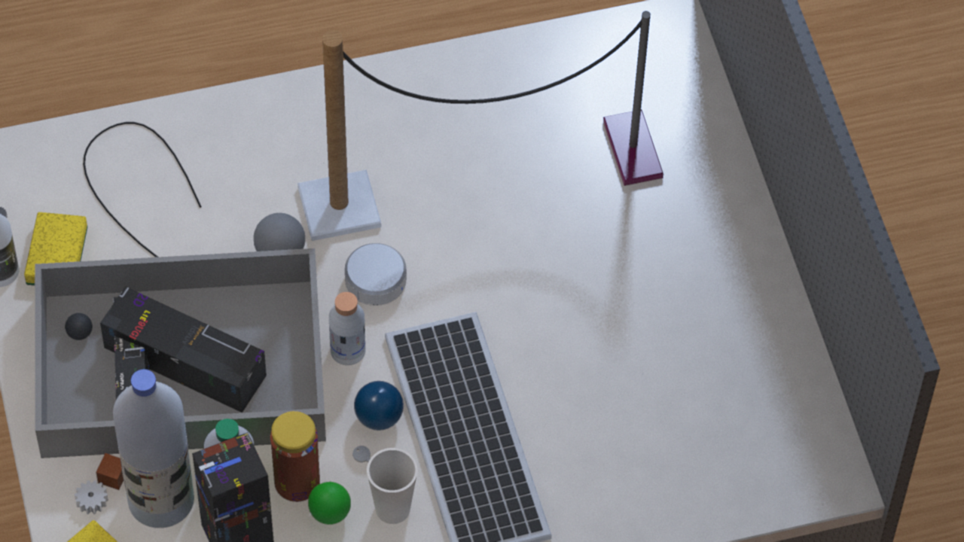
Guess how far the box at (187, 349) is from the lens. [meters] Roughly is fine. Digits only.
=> 4.2
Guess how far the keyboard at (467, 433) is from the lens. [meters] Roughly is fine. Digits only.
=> 4.2
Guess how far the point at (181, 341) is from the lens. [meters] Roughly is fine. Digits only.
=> 4.2
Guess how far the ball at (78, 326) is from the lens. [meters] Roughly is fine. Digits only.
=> 4.3
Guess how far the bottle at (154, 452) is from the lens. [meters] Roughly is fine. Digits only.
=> 4.0
